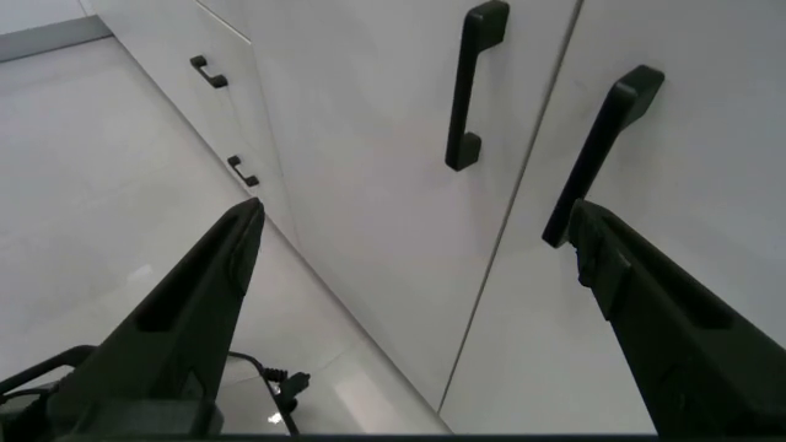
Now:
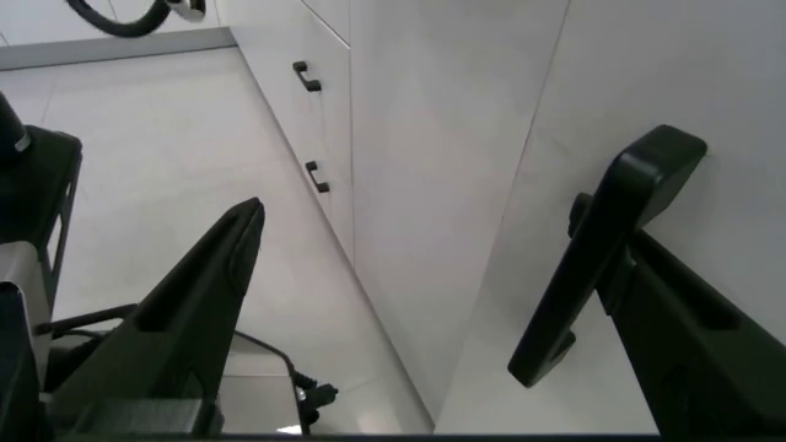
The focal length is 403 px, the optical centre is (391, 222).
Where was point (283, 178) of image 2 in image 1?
[204, 176]
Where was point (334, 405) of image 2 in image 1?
[311, 387]
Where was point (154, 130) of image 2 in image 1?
[40, 149]
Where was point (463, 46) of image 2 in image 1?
[370, 45]
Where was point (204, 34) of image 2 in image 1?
[64, 28]
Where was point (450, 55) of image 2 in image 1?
[359, 53]
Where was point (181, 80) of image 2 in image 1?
[55, 86]
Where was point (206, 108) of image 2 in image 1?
[97, 114]
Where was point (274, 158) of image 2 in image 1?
[189, 157]
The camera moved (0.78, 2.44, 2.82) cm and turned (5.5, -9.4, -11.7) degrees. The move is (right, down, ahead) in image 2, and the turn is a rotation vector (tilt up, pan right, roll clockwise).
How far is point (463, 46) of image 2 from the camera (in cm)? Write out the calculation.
In image 1: (370, 45)
Lens distortion: small
Without the rotation = (370, 45) rotated by (-5.5, 9.4, 11.7) degrees = (467, 94)
Parallax in y = 94 - 46 = 48 px
Pixels from centre = 94 - 222 = -128 px
Depth = (focal length × move down - pixels from centre × move ahead) / parallax = (403 × 2.44 - (-128) × 2.82) / 48 = (983.32 - (-360.96)) / 48 = 1344.28 / 48 = 28.0 cm
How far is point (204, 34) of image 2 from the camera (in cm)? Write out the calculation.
In image 1: (64, 28)
Lens distortion: small
Without the rotation = (64, 28) rotated by (-5.5, 9.4, 11.7) degrees = (206, 43)
Parallax in y = 43 - 34 = 9 px, too small to triangulate
Depth ≈ 167.4 cm
